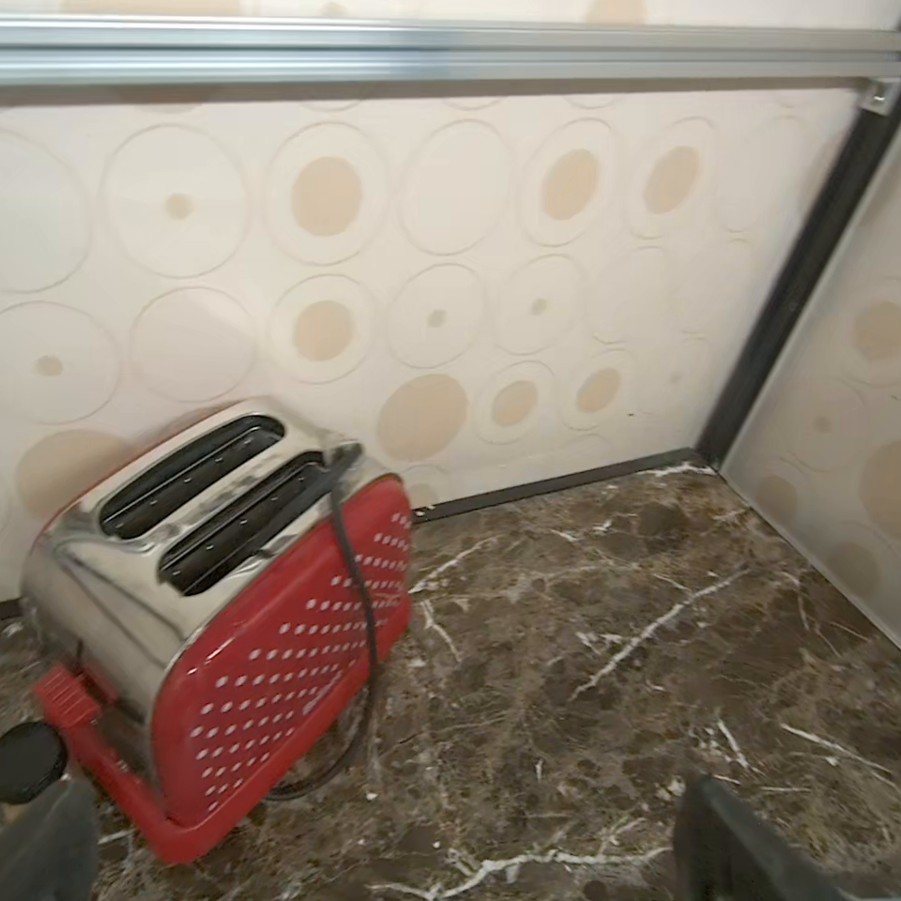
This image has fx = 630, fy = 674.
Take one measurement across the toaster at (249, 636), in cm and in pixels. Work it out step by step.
Physical size ≈ 24.6 cm
Edges: (104, 479), (331, 724)
Size in pixels = √((331 − 104)² + (724 − 479)²) = 334 px
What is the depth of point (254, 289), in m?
0.521
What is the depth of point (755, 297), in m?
0.732
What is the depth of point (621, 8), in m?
0.476
